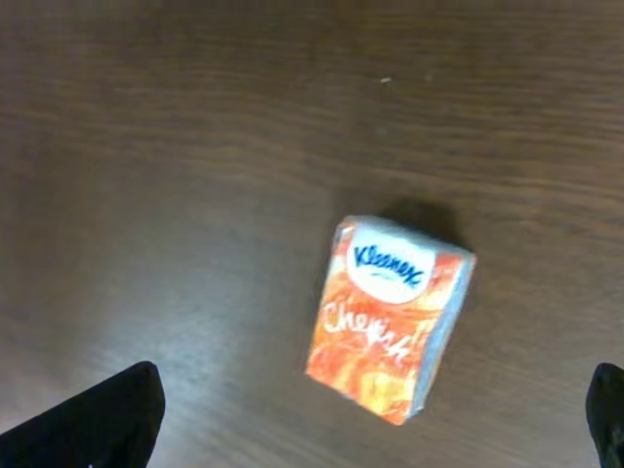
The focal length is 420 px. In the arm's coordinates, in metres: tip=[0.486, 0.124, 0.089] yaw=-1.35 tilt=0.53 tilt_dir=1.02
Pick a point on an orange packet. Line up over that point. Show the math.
Orange packet: pixel (397, 273)
Spot straight below the gripper: (442, 314)
Offset right in the image ≈ -0.017 m
Offset up in the image ≈ 0.015 m
Image right, in the arm's axes = (cos(yaw), sin(yaw)) = (cos(-1.35), sin(-1.35)) = (0.219, -0.976)
Image up, in the arm's axes = (-sin(yaw), cos(yaw)) = (0.976, 0.219)
Move = offset right × image right + offset up × image up = -0.017 × (0.219, -0.976) + 0.015 × (0.976, 0.219) = (0.011, 0.020) m
Target = tip + move = (0.486, 0.124) + (0.011, 0.020) = (0.497, 0.144) m
Length of the move = √(0.011² + 0.020²) = 0.023 m
Lined up before the move (within 0.02 m)? 0.023 ≥ 0.02, so no
